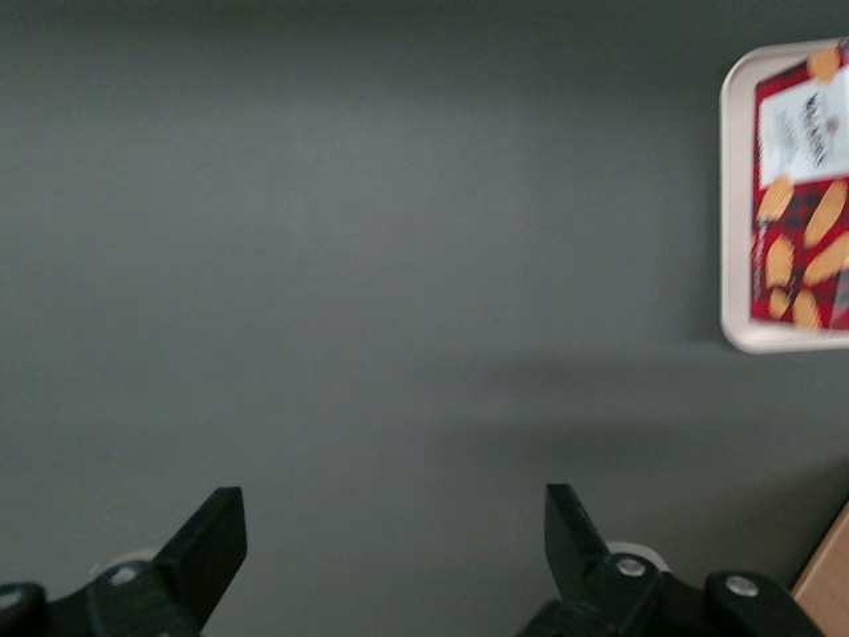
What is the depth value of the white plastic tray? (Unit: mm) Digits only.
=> 449
